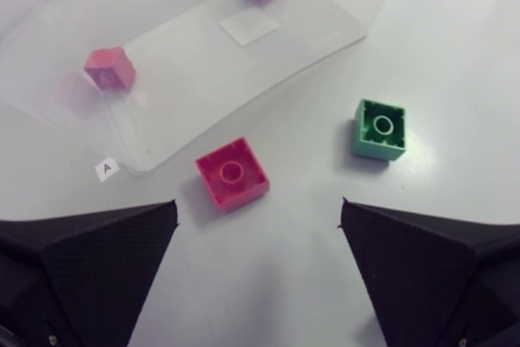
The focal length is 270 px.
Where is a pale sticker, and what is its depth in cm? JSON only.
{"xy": [107, 168], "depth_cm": 17.9}
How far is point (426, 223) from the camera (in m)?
0.060
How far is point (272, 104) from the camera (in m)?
0.193
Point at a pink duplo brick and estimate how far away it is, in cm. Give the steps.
Location: (234, 175)
Endpoints: (219, 148), (246, 202)
Size in pixels = √((246 - 219)² + (202 - 148)²) = 60 px
True size ≈ 3.5 cm
Distance from the camera = focal length · true size / size in pixels = 270 · 3.5 / 60 = 15.8 cm
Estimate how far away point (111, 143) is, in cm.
18.3
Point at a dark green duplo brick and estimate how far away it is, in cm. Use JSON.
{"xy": [380, 119], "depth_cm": 16.0}
